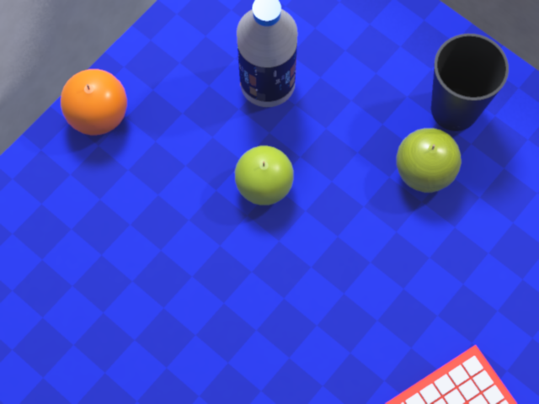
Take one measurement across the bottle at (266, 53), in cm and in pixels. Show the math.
True size ≈ 6.5 cm
Edges: (237, 53), (296, 53)
Size in pixels = 296 − 237 = 59 px
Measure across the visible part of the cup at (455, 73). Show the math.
True size ≈ 7.9 cm
Edges: (435, 58), (490, 101)
Size in pixels = √((490 − 435)² + (101 − 58)²) = 70 px
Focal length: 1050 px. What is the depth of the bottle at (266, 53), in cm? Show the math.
Depth = focal length × true size / size in pixels = 1050 × 6.5 / 59 = 115.7 cm
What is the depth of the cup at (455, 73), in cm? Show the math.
Depth = focal length × true size / size in pixels = 1050 × 7.9 / 70 = 118.5 cm
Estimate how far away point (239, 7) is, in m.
1.314
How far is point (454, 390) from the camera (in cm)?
113.9
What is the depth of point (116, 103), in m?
1.208
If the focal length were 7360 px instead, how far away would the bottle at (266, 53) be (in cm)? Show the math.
Depth = focal length × true size / size in pixels = 7360 × 6.5 / 59 = 810.8 cm
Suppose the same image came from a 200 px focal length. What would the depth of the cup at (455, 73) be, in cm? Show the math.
Depth = focal length × true size / size in pixels = 200 × 7.9 / 70 = 22.6 cm
